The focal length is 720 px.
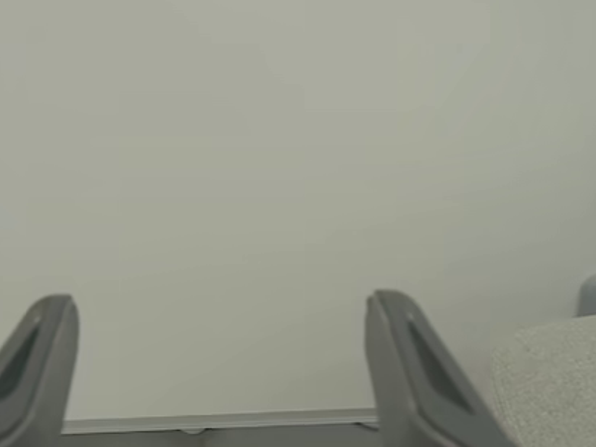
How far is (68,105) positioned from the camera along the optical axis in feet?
2.20

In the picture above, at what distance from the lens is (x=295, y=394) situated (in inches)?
33.00

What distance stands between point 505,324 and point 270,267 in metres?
0.26

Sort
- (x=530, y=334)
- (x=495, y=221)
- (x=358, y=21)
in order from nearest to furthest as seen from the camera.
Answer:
(x=530, y=334) → (x=358, y=21) → (x=495, y=221)

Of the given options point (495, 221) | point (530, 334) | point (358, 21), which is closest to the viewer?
point (530, 334)

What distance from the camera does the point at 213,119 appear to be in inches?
27.11

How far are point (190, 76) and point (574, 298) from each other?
1.514ft

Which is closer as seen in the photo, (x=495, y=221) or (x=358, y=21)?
(x=358, y=21)

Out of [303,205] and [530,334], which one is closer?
[530,334]

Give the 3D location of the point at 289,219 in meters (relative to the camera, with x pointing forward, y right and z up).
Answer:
(0.741, -0.012, 0.002)

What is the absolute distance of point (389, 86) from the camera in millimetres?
685

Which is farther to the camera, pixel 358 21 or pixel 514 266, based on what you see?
pixel 514 266

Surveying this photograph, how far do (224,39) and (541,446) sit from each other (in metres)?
0.43

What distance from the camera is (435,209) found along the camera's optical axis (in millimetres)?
744

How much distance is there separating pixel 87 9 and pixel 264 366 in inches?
16.97

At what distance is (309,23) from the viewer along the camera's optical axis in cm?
65.4

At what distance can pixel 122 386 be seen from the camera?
2.704 feet

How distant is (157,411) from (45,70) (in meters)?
0.42

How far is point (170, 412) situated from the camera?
0.84m

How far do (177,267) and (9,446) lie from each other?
68.7 centimetres

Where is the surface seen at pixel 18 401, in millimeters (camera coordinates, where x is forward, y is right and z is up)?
(83, -34, -22)

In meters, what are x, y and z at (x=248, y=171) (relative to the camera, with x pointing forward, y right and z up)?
(0.714, -0.051, 0.050)

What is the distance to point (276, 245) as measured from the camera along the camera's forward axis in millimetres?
753
